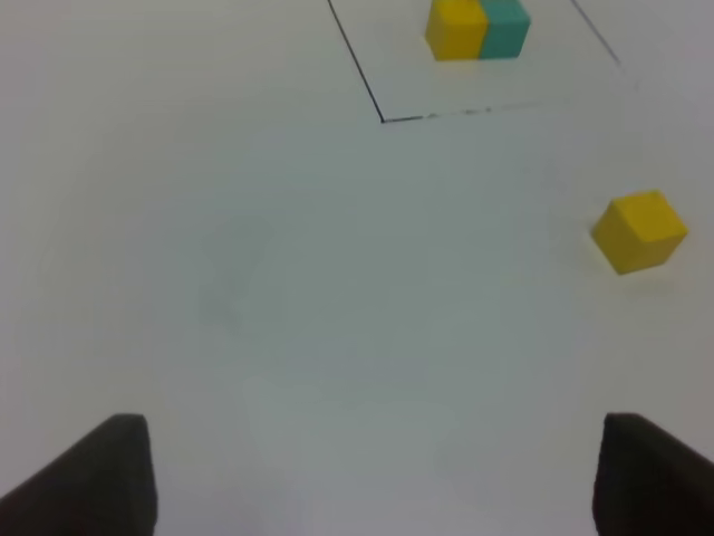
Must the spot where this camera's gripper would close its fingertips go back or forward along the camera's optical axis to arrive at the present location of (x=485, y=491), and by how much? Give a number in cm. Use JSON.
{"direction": "forward", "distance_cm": 24.5}

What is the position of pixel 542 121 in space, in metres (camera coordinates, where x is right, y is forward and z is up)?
(0.144, 0.547, 0.121)

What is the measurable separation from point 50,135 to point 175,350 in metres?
0.197

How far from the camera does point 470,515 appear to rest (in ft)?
1.183

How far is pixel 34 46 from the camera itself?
1.736 ft

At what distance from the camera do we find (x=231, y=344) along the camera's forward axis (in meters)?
0.401

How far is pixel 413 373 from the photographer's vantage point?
40.5cm

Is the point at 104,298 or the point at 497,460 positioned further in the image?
the point at 104,298

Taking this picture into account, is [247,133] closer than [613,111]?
Yes

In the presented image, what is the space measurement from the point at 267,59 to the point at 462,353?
295 millimetres

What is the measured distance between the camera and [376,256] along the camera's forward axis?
451 millimetres

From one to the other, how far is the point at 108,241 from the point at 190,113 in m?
0.128

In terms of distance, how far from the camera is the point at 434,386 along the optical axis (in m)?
0.401

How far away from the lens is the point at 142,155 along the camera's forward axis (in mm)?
478

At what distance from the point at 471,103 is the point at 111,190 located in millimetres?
285

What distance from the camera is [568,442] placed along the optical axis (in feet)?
1.282

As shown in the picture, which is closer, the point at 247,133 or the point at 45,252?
the point at 45,252

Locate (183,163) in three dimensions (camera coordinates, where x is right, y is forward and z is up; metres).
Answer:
(-0.126, 0.478, 0.077)

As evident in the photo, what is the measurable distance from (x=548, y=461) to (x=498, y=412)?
3.8cm

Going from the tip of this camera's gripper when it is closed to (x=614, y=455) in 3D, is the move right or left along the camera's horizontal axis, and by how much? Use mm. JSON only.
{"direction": "right", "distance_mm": 39}

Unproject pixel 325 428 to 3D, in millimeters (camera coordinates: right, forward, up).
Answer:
(-21, 378, -87)

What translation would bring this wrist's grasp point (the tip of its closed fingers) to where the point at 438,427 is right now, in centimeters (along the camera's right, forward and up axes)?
(4.0, 26.3, -5.8)

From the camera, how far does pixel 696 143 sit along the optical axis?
21.70 inches

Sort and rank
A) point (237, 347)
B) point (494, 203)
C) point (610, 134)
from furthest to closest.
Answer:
point (610, 134), point (494, 203), point (237, 347)

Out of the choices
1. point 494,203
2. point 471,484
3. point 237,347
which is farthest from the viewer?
point 494,203

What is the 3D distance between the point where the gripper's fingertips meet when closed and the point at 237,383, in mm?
276

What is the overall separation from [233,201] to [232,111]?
0.293 ft
